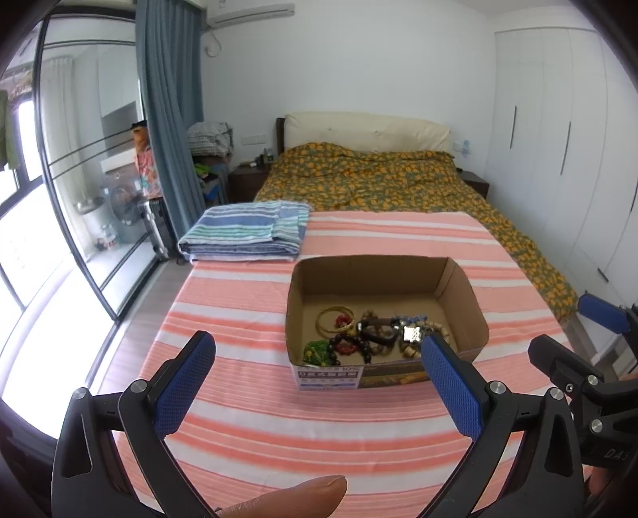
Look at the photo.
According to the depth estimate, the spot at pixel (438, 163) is 6.5 feet from the camera.
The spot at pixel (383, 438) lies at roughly 0.9 feet from the camera.
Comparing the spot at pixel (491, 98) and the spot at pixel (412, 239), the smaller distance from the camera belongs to the spot at pixel (412, 239).
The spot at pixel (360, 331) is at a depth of 1.2 feet.
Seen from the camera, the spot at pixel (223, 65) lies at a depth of 5.7 feet.
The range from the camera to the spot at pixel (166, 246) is 5.7 feet.
